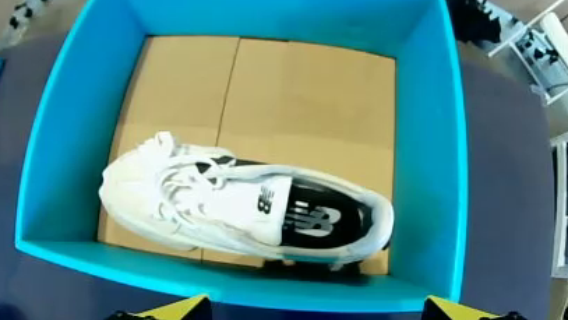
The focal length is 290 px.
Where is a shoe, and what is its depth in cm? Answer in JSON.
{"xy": [184, 196], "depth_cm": 22.5}
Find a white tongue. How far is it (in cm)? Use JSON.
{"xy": [247, 206], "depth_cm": 21.7}
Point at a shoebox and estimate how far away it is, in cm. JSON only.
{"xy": [316, 7], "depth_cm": 28.2}
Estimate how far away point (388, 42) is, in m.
0.333
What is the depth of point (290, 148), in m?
0.331
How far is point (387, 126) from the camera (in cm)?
35.0
